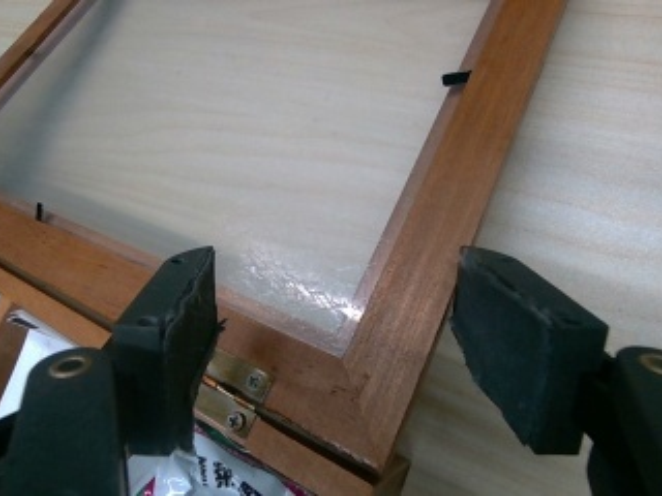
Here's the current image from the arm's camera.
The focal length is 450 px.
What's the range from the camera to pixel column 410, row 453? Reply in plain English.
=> The depth is 137 mm.
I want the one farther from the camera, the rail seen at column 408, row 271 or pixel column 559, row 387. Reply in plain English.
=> The rail seen at column 408, row 271 sits farther back.
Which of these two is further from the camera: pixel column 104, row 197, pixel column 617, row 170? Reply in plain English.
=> Pixel column 104, row 197 lies farther out.
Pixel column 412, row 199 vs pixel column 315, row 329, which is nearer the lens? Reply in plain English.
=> Pixel column 412, row 199.
